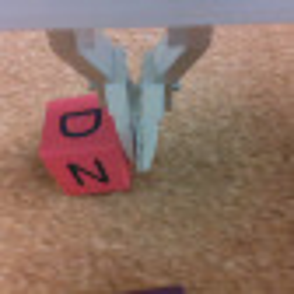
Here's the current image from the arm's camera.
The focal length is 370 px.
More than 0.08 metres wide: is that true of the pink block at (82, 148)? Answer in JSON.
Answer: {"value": false}
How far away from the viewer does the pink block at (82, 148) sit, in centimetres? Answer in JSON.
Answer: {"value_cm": 15.9}
